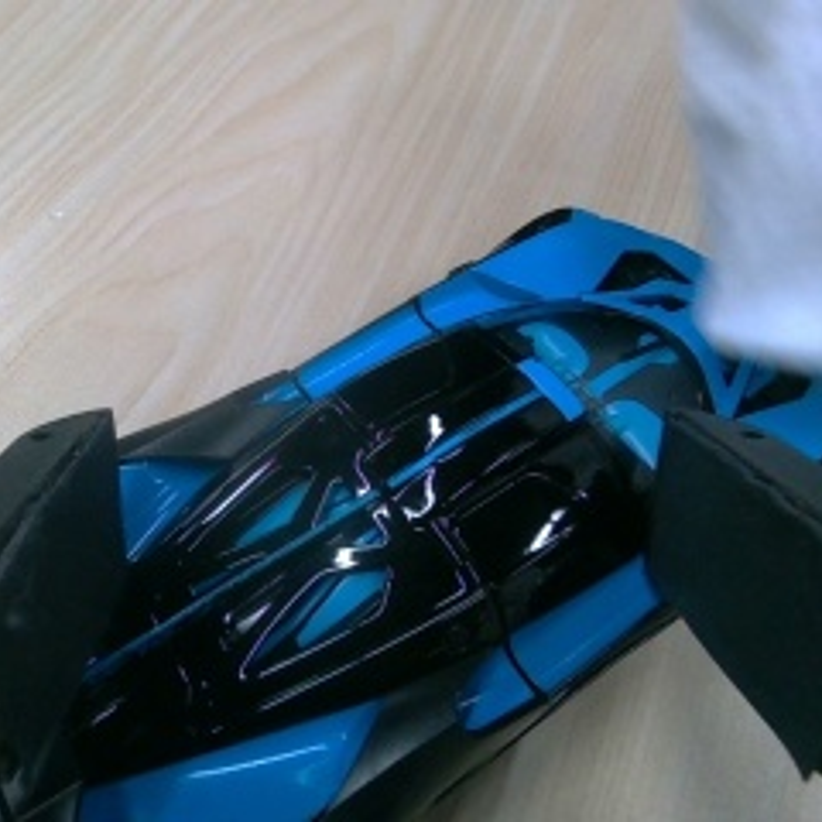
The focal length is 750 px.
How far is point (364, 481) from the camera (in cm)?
10.1
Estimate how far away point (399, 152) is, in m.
0.187
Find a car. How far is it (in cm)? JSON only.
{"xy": [388, 590], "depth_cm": 9.4}
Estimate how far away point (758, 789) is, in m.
0.108
